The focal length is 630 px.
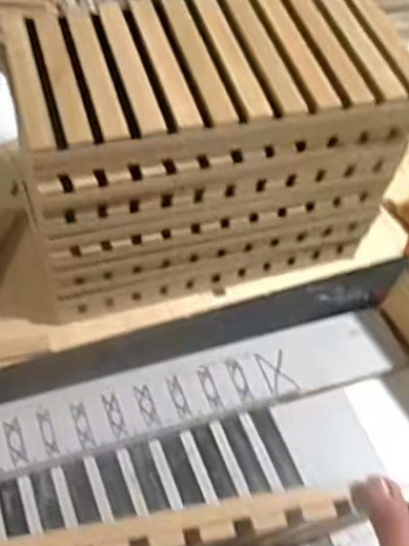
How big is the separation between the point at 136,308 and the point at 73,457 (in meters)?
0.21

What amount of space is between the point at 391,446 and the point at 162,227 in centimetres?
30.6

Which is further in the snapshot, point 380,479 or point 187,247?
point 187,247

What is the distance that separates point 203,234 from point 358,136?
16.7 cm

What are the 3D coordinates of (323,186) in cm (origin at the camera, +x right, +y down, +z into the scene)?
(11.5, -8.3, 66.8)

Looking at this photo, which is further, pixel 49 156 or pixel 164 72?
pixel 164 72

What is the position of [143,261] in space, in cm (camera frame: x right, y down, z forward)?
(-6.4, -1.1, 65.8)

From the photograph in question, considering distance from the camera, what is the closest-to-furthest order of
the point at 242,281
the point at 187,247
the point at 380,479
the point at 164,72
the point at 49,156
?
the point at 380,479, the point at 49,156, the point at 164,72, the point at 187,247, the point at 242,281

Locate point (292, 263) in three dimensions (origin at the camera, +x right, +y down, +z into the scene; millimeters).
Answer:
(98, -8, 751)

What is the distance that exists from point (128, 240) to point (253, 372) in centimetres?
17.9

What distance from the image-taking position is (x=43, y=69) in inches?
22.32

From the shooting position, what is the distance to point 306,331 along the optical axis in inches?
26.21

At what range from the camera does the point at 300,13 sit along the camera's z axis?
2.179 ft

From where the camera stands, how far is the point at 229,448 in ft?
1.92

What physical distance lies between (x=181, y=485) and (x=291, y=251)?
0.993 ft

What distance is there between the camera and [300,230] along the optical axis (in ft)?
2.33

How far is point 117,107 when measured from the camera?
0.55m

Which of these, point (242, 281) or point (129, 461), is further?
point (242, 281)

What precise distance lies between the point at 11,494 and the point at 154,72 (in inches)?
15.50

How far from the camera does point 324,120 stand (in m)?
0.59

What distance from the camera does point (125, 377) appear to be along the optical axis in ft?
1.95

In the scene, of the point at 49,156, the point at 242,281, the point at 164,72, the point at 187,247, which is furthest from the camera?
the point at 242,281

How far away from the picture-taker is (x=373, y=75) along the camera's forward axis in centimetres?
61.0
